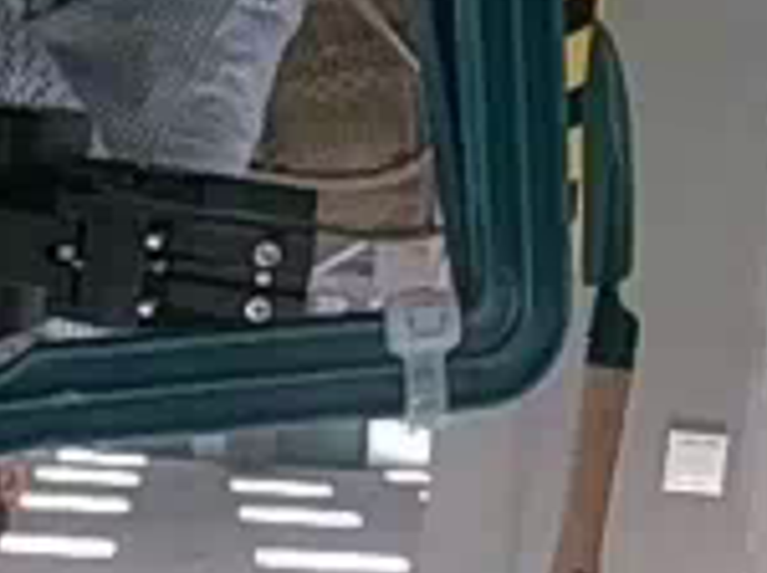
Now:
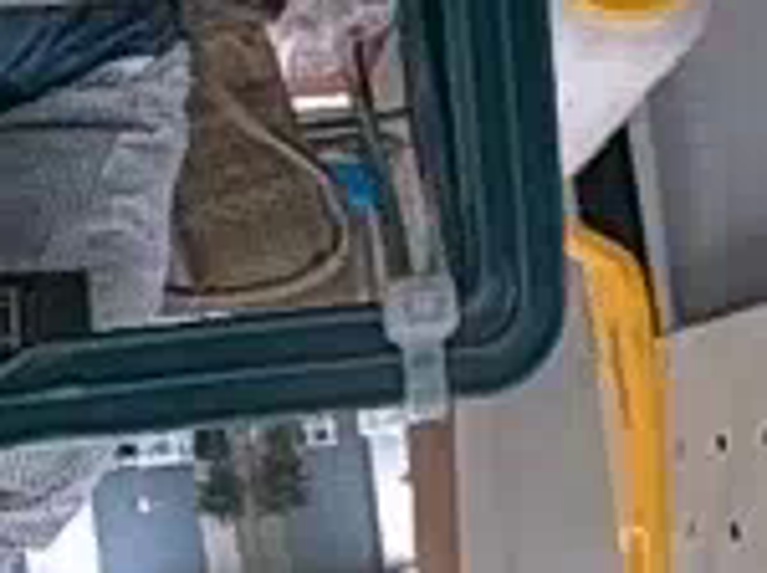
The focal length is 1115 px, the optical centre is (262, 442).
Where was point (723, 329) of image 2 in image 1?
out of view
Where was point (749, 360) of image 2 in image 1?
out of view
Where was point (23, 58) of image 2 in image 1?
out of view
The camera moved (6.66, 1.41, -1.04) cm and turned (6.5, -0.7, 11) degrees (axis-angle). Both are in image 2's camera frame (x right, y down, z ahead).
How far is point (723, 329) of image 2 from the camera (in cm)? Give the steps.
Match in image 1: out of view, so can't triangulate
Estimated depth: about 35.5 cm
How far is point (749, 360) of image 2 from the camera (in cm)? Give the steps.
Match in image 1: out of view, so can't triangulate
Estimated depth: about 34.3 cm
